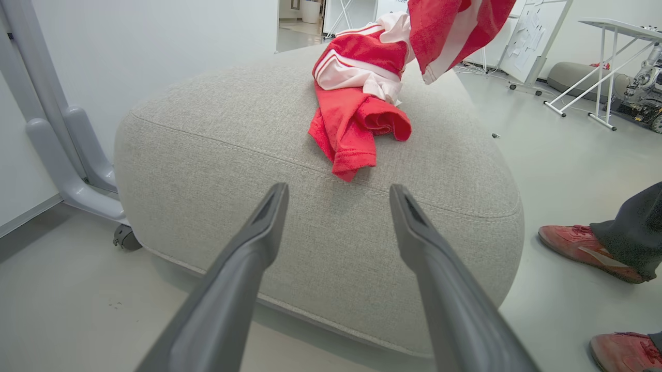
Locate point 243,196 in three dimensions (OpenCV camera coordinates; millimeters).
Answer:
(-96, 19, 276)

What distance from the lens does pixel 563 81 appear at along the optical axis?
9.223 feet

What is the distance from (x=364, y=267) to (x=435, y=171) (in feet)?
0.417

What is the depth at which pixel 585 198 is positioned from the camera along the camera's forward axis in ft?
3.289

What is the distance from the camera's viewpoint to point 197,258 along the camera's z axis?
0.355 m

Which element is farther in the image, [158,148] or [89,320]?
[89,320]

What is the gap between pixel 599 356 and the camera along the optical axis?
1.415 feet

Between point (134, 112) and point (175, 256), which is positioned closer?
point (134, 112)

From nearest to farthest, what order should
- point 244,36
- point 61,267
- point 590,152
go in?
point 61,267 < point 244,36 < point 590,152

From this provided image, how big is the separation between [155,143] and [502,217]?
0.393m

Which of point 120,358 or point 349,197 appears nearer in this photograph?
point 349,197

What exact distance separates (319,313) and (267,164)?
212 mm

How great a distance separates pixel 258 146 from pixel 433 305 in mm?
247

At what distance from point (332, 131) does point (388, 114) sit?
0.065 m

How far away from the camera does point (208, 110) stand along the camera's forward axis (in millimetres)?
308

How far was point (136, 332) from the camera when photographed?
0.388 meters

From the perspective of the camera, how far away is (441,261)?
0.072 metres

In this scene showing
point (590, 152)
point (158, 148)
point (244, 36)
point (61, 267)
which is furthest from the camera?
point (590, 152)

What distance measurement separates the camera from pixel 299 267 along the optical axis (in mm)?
294

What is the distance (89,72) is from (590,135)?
104.98 inches

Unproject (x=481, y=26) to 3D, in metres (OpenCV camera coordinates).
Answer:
(0.177, -0.180, 0.292)

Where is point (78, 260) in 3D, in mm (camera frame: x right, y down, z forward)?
(-485, 158, 462)

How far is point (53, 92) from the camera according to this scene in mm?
444
